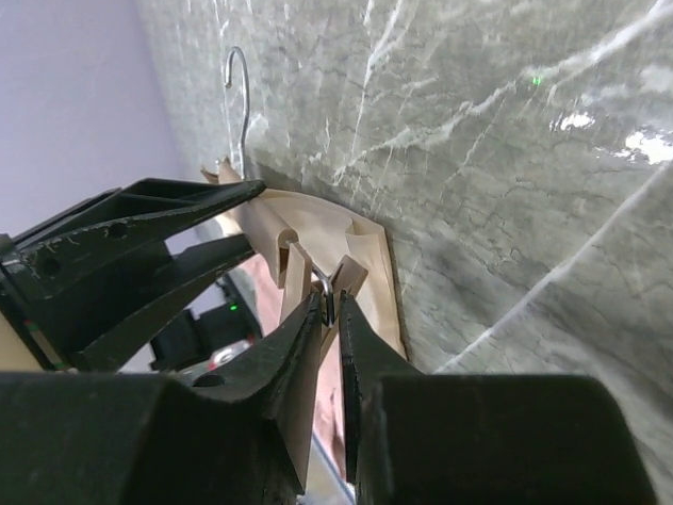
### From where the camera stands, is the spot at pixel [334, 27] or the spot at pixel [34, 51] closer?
The spot at pixel [334, 27]

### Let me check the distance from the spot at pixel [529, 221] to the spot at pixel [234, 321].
21.5 inches

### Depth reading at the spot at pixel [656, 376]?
4.2 inches

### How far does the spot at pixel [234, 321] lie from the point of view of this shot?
24.3 inches

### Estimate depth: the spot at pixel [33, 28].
22.7 inches

